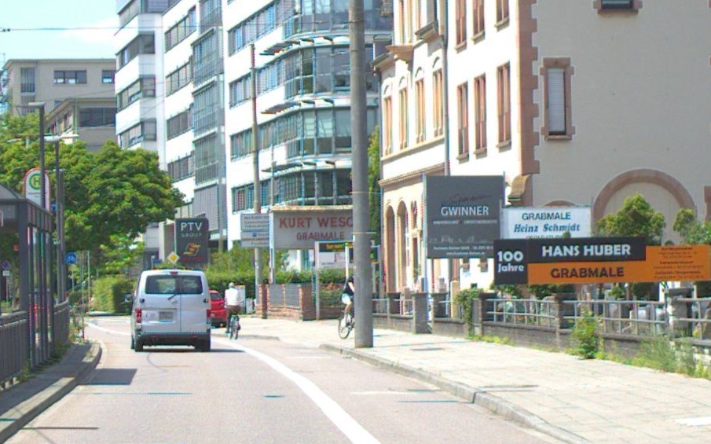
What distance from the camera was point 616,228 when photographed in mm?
61653

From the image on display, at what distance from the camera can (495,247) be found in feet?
237

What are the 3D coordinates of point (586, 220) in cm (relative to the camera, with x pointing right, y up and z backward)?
(617, 4, -7216)

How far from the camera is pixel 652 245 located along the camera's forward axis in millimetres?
60198

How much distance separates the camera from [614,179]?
2847 inches

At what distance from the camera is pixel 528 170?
74747 millimetres

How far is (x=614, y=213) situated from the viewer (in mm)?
72291

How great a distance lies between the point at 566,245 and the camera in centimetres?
6174

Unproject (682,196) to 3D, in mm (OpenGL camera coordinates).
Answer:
(8757, 686, -72502)

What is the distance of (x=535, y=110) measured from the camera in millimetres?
73277

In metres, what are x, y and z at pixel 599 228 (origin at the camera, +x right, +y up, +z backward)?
(5.57, -0.15, -61.70)

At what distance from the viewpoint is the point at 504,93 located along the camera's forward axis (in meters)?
78.3
